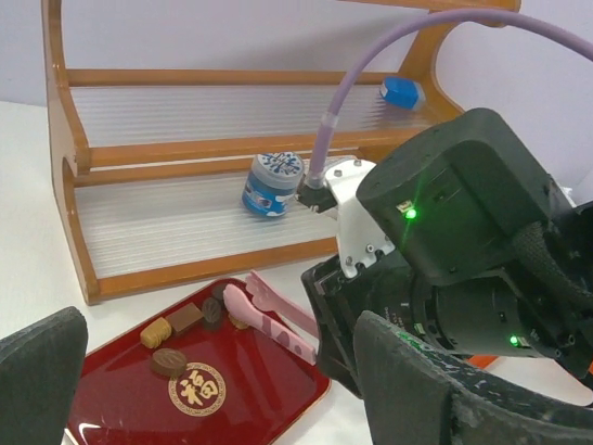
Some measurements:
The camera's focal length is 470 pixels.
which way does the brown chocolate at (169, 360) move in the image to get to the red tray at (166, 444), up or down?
down
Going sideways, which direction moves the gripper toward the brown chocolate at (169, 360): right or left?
left
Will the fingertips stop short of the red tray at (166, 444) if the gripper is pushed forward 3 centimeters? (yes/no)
yes
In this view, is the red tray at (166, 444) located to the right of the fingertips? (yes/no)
no
